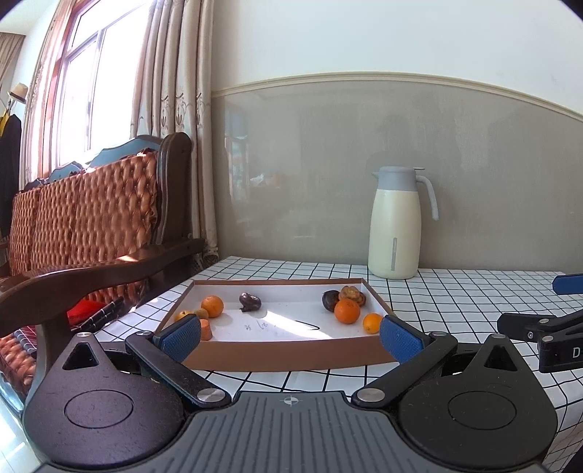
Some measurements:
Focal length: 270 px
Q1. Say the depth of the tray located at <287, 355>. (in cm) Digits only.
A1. 31.0

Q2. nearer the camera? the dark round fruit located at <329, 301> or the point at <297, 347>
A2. point at <297, 347>

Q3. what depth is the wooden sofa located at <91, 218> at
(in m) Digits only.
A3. 0.773

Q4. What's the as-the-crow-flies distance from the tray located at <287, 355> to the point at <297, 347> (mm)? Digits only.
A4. 17

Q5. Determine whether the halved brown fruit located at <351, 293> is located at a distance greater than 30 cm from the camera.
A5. yes

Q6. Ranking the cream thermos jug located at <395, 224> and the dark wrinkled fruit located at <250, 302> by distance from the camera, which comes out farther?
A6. cream thermos jug

